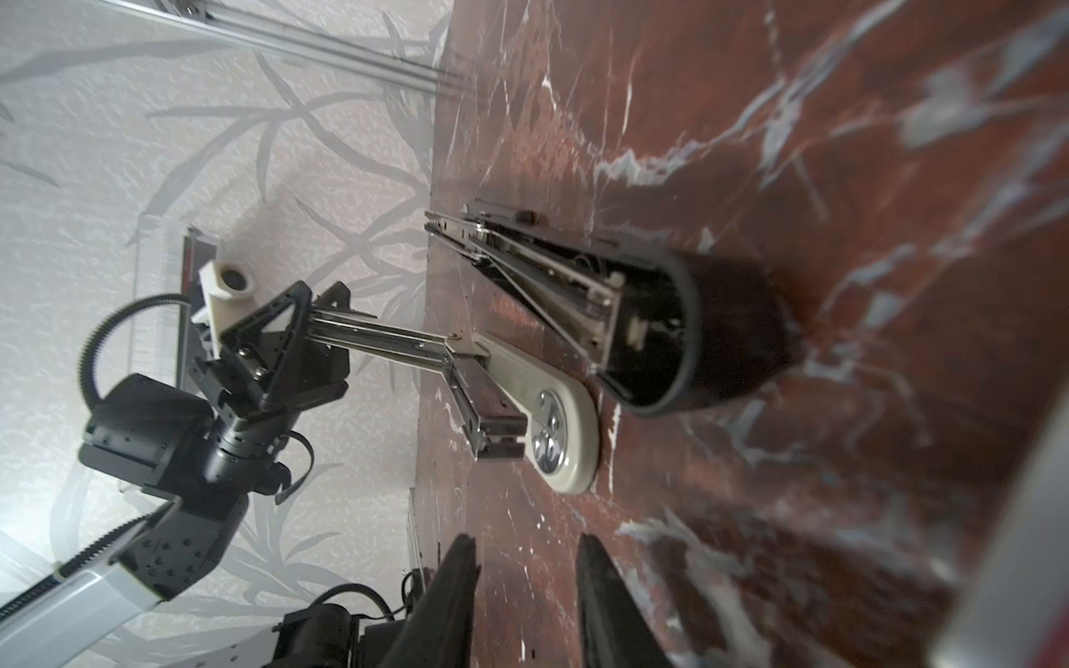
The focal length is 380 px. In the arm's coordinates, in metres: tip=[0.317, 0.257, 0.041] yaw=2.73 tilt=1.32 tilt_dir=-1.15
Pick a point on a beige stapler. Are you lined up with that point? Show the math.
Beige stapler: pixel (515, 371)
Where the gripper would land if lowered vertically: (626, 539)
Error right in the picture ≈ -0.066 m
Error up in the picture ≈ 0.053 m
Picture right, in the arm's axes = (cos(yaw), sin(yaw)) = (cos(2.73), sin(2.73)) = (-0.916, 0.400)
Picture up, in the arm's axes = (-sin(yaw), cos(yaw)) = (-0.400, -0.916)
Move = error right · picture right + error up · picture up = -0.066 · (-0.916, 0.400) + 0.053 · (-0.400, -0.916) = (0.039, -0.075) m
Target = tip + move = (0.317, 0.257) + (0.039, -0.075) = (0.356, 0.182) m
Distance to move = √(0.039² + (-0.075)²) = 0.085 m
Lined up (within 0.02 m)? 0.085 ≥ 0.02, so no
